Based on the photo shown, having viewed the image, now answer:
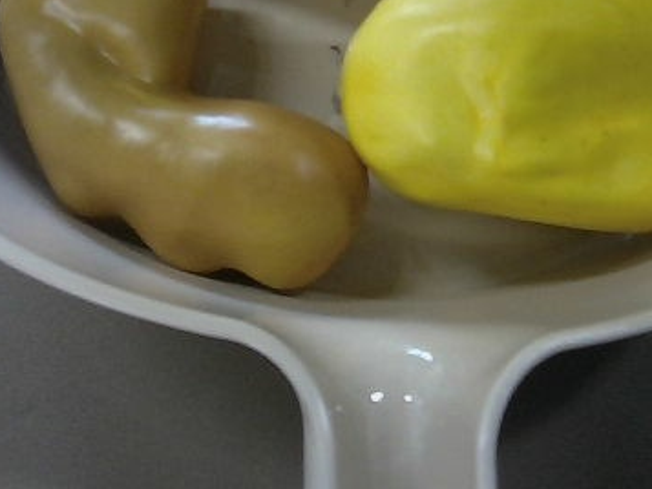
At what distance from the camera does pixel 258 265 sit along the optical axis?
6.41 inches

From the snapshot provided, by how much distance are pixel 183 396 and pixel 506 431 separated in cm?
7.3

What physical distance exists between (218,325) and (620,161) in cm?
7.8

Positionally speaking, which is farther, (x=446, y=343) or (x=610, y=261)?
(x=610, y=261)

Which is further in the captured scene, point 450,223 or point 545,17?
point 450,223

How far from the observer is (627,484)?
19.4 cm

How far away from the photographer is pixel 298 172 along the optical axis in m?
0.156

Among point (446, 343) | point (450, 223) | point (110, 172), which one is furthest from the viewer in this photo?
point (450, 223)

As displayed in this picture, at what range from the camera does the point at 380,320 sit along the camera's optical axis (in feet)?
0.503

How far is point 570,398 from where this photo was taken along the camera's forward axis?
195 mm

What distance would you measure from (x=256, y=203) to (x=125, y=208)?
2.9 cm

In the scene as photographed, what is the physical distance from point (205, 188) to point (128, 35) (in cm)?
3.5

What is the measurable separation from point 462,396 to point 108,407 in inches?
3.43

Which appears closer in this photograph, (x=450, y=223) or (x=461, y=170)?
(x=461, y=170)

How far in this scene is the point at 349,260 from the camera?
0.602 feet

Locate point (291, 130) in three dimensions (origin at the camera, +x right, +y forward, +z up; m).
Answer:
(-0.006, 0.158, 0.021)

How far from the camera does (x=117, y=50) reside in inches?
6.50

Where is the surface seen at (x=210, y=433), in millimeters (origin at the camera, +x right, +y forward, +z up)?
(-25, 188, -42)

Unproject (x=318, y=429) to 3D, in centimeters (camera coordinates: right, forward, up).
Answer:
(-0.1, 13.3, -2.9)

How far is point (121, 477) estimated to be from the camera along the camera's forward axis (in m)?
0.186

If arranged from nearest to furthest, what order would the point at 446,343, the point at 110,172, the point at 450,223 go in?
the point at 446,343, the point at 110,172, the point at 450,223

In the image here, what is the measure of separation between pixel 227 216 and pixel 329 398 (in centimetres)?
4.2

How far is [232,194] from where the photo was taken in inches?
6.14
